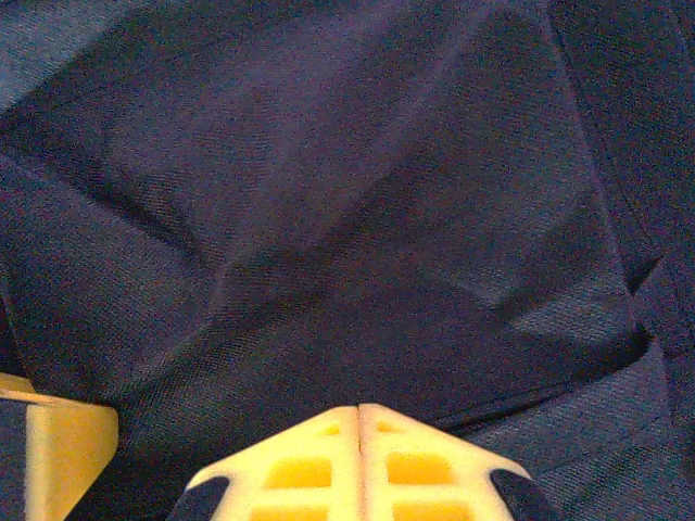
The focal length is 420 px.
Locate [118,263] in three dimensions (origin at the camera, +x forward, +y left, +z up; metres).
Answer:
(0.137, 0.076, -0.001)

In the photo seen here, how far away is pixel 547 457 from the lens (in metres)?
0.126

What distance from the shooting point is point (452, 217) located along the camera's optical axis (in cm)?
14.3

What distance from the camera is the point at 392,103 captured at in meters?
0.142

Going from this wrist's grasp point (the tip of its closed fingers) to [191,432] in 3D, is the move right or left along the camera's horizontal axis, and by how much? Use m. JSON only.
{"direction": "left", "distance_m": 0.052}

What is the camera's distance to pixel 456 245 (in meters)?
0.142

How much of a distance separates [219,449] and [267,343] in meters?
0.037

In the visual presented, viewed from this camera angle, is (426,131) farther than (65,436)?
Yes

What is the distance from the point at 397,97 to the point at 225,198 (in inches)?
2.62

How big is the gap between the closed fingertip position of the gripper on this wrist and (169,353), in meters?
0.072

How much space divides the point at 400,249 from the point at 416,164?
0.095 feet

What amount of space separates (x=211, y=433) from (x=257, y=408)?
1.6 cm

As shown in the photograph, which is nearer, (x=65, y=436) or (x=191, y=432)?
(x=65, y=436)

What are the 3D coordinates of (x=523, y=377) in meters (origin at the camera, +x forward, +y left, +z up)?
(0.137, -0.056, -0.038)

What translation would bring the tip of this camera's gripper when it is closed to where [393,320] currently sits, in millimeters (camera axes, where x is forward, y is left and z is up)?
(48, -13, 17)

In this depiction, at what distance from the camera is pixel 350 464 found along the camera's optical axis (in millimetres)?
66

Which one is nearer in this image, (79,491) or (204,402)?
(79,491)

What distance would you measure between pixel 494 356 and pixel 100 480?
0.135 meters

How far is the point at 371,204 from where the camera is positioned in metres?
0.141

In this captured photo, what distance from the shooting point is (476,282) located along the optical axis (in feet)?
0.458

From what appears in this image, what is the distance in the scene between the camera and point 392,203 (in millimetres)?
142

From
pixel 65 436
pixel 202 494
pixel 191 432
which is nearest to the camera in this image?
pixel 202 494

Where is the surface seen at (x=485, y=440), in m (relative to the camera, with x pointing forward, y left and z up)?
(0.124, -0.040, -0.053)

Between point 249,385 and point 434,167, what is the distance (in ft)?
0.310

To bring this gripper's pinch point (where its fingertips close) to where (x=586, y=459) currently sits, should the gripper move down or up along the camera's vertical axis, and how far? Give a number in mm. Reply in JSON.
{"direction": "down", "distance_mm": 24}

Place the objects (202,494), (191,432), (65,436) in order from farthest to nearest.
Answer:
(191,432)
(65,436)
(202,494)

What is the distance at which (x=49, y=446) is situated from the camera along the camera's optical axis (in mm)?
103
